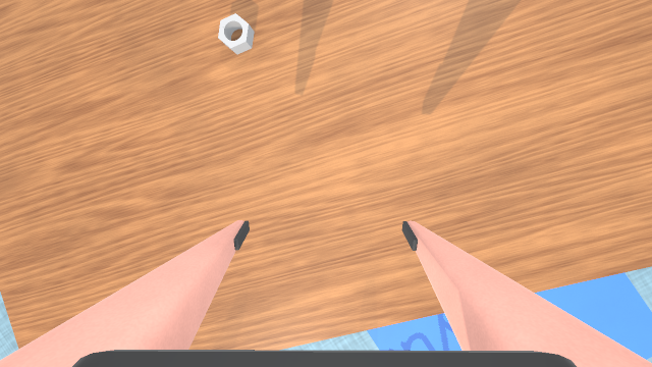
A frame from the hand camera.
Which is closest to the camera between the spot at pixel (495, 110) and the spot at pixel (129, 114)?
the spot at pixel (495, 110)
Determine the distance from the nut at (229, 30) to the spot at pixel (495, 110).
7.1 inches
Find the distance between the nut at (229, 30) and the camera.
7.1 inches
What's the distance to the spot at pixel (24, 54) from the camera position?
8.0 inches
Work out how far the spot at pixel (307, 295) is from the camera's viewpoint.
7.5 inches
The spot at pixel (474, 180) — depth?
6.9 inches
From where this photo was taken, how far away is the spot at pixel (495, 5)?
6.6 inches
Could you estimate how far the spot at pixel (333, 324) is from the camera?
7.4 inches
